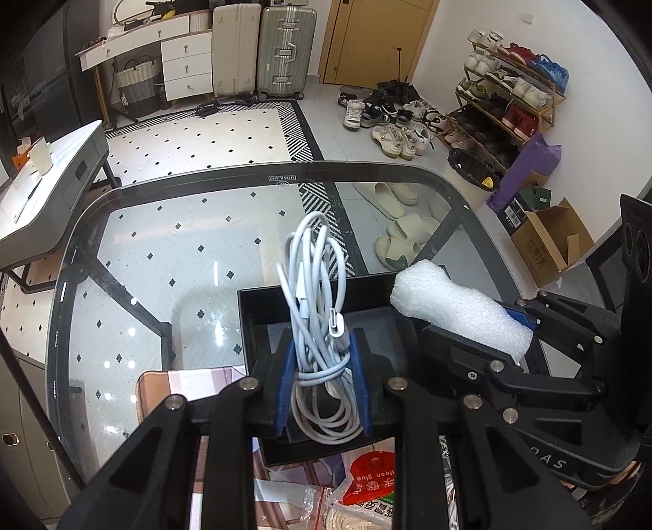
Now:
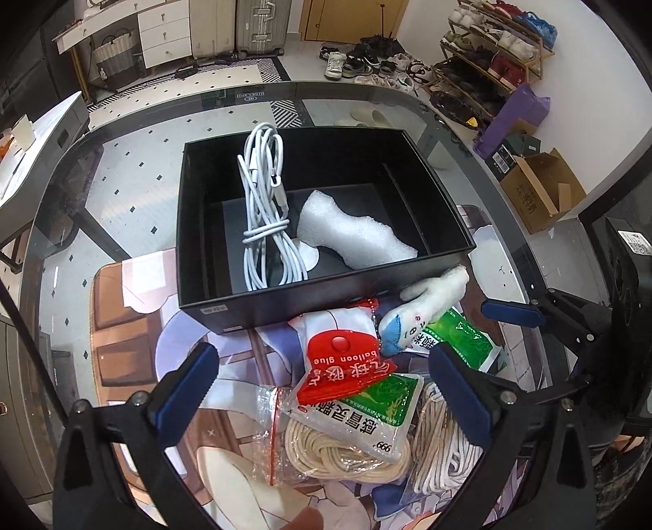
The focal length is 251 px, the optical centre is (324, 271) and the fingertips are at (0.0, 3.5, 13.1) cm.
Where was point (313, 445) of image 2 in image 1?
[348, 525]
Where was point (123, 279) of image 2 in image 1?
[172, 390]
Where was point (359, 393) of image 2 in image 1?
[389, 493]
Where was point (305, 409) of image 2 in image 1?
[346, 505]
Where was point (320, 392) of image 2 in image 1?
[360, 497]
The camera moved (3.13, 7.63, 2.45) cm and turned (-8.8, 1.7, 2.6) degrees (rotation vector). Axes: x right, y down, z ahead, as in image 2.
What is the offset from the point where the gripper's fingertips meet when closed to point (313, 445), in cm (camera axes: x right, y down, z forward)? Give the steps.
In image 1: (348, 525)
Lens distortion: too large to triangulate
Depth ~ 12.9 cm
Right of the camera ~ -0.7 cm
Down from the camera ~ 10.9 cm
Offset = (right, down, depth) - fingertips = (-0.7, 10.9, 12.9) - (0.0, 3.5, 13.1) = (-0.7, 7.4, -0.2) cm
Is that point where the fingertips would close? no
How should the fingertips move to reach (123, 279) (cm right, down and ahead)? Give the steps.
In image 1: (172, 390)
Lens distortion: too large to triangulate
Depth ~ 15.8 cm
Right of the camera ~ -16.7 cm
Down from the camera ~ 0.6 cm
Offset = (right, down, depth) - fingertips = (-16.7, 0.6, 15.8) - (0.0, 3.5, 13.1) = (-16.7, -2.9, 2.7) cm
Is that point where the fingertips would close? no
